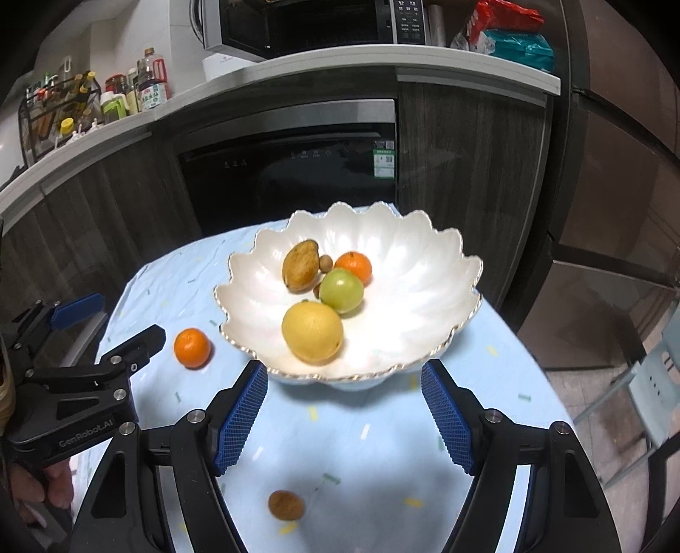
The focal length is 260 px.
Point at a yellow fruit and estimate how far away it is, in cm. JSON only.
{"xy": [310, 327], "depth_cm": 22.5}
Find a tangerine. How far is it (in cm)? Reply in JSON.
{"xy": [192, 346], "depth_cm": 24.6}
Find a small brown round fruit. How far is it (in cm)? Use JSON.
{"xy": [287, 505], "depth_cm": 14.0}
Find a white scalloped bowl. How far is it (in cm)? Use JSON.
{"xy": [421, 296], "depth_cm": 30.1}
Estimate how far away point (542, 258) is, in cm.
46.1
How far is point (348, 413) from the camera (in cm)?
21.6
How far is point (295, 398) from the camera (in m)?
0.230
